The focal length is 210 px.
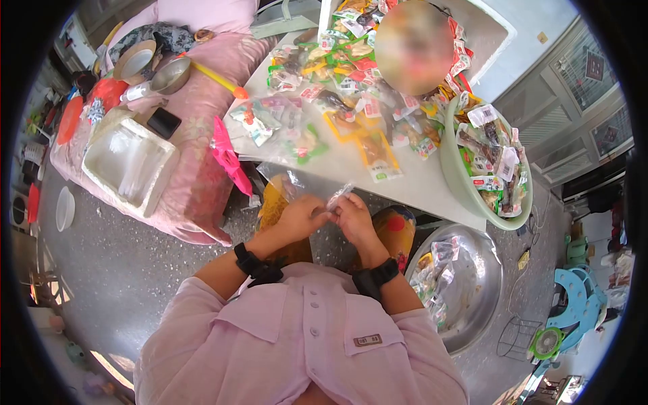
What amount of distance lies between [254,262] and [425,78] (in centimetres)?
69.6

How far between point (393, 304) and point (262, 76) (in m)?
0.654

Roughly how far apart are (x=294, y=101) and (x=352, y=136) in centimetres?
17.9

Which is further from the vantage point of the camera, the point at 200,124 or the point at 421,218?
the point at 421,218

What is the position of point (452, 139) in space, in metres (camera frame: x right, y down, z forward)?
(0.278, -0.137, 0.371)

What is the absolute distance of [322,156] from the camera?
457mm

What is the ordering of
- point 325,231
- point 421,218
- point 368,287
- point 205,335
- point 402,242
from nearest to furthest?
point 205,335 < point 368,287 < point 402,242 < point 421,218 < point 325,231

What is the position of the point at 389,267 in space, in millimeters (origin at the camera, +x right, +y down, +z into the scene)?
(119, 118, 355)

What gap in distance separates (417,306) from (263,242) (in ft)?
1.074

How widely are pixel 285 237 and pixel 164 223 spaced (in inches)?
14.86

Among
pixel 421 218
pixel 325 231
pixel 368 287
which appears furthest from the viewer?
pixel 325 231

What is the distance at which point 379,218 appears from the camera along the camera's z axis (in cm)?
51.4

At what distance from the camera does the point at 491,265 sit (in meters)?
0.796

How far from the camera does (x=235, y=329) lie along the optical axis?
7.86 inches

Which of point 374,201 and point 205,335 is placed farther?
point 374,201

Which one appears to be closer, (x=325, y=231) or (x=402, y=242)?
(x=402, y=242)

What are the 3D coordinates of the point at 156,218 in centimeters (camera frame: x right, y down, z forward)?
(-47.4, 4.3, 43.6)

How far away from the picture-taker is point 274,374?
0.148 m

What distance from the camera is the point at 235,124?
0.458 m

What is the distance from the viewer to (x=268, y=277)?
1.181 feet

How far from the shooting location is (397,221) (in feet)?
1.566

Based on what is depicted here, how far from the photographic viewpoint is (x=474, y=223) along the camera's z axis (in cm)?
47.5

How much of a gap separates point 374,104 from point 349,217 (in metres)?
0.308
